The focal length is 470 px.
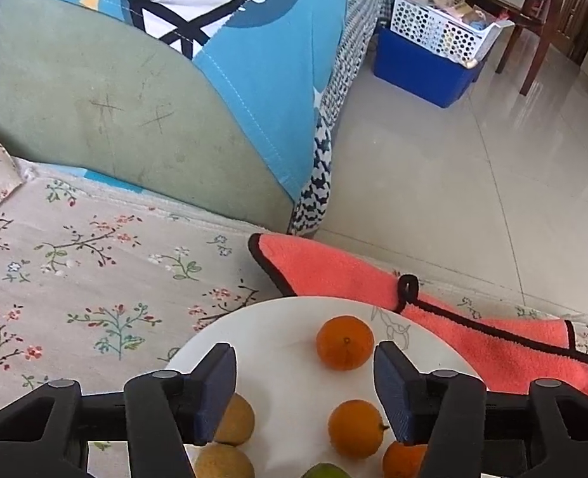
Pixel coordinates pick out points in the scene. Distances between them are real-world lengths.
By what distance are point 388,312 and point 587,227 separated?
1.245m

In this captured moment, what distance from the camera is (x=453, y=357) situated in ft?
0.920

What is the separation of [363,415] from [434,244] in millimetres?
795

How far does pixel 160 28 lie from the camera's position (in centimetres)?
30.4

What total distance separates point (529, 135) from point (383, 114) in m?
0.689

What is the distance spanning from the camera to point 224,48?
0.308m

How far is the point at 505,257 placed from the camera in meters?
1.006

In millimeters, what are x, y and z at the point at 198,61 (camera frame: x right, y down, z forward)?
(-68, -125, 314)

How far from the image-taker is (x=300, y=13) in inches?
11.54

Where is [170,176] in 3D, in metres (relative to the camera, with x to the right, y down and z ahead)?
(-0.103, -0.052, 0.382)

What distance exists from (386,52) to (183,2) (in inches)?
59.05

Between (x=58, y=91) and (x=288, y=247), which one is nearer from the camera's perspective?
(x=288, y=247)

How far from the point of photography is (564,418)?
3.17 inches

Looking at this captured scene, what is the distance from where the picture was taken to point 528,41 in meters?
2.503

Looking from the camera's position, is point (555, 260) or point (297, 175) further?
point (555, 260)

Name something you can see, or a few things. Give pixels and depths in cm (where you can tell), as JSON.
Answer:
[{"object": "green fruit", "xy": [325, 474]}, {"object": "pink towel", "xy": [472, 335], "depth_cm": 29.0}, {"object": "white plate", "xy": [288, 328], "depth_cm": 28.4}]

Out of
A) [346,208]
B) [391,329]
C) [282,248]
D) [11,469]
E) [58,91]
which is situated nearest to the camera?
[11,469]

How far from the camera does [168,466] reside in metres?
0.068
